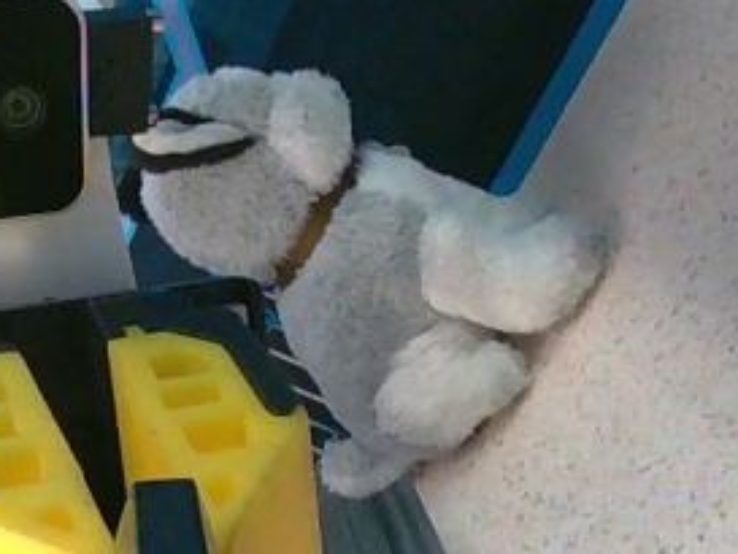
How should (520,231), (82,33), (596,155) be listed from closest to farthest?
(82,33), (520,231), (596,155)

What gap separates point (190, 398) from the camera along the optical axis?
0.560 ft

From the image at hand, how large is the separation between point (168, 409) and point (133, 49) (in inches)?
2.66

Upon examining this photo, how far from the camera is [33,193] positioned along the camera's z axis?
195 mm

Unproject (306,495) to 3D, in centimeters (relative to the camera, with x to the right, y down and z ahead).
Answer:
(-0.9, 3.3, 15.9)

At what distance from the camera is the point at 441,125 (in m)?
0.741

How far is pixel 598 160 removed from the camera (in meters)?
0.593

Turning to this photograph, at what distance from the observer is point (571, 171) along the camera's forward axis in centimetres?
62.0

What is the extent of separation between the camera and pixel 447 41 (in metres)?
0.729

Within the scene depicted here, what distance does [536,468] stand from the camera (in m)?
0.497

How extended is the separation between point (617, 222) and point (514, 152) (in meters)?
0.210

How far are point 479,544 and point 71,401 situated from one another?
0.349 meters

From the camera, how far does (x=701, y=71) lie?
21.21 inches

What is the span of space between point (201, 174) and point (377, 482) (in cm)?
20.8

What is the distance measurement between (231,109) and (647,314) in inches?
8.36

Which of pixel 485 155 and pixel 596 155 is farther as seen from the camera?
pixel 485 155

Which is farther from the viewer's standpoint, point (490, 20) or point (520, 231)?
point (490, 20)

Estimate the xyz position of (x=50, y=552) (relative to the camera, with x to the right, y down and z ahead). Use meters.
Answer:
(-0.040, 0.035, 0.127)

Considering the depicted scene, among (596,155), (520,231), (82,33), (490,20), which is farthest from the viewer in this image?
(490,20)

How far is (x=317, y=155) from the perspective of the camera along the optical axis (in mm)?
527

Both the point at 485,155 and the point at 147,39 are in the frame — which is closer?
the point at 147,39

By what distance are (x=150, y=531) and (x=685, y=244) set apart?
0.401m

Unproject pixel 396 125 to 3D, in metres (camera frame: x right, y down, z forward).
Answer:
(0.015, -0.100, 0.736)
